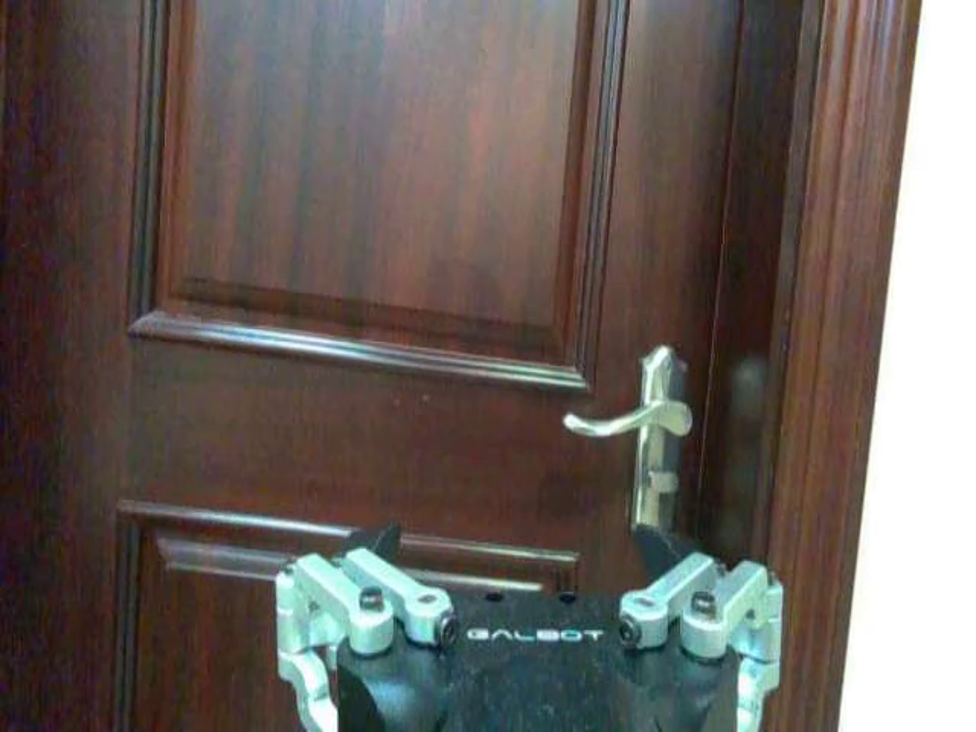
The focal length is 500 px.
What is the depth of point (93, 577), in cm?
47.3
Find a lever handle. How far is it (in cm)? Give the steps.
Location: (673, 415)
Edge pixels: (564, 419), (691, 417)
Size in the image = √((691 − 564)² + (419 − 417)²) = 127 px
Real size ≈ 11.8 cm
Depth = focal length × real size ÷ size in the image = 500 × 11.8 ÷ 127 = 46.5 cm
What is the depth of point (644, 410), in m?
0.46
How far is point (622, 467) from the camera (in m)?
0.49
